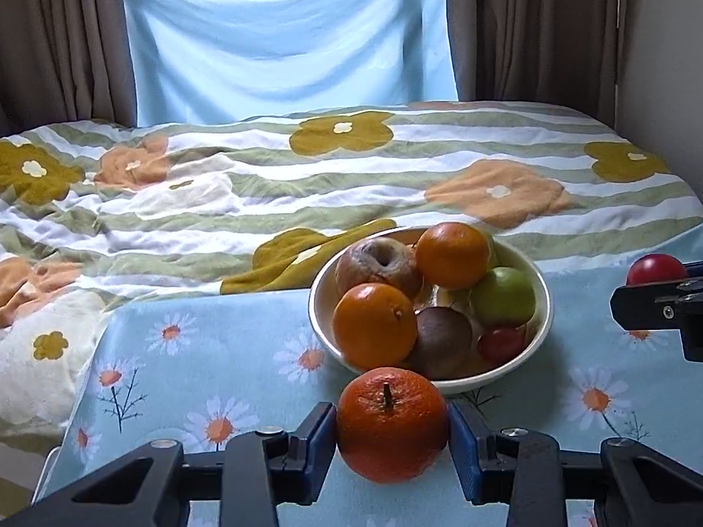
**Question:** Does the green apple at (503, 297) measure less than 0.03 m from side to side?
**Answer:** Nope.

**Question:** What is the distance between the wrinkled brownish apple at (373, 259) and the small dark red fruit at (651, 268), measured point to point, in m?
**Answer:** 0.233 m.

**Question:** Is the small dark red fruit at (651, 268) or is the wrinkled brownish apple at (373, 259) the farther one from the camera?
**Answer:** The wrinkled brownish apple.

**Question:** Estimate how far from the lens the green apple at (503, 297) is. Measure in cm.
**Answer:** 36.6 cm.

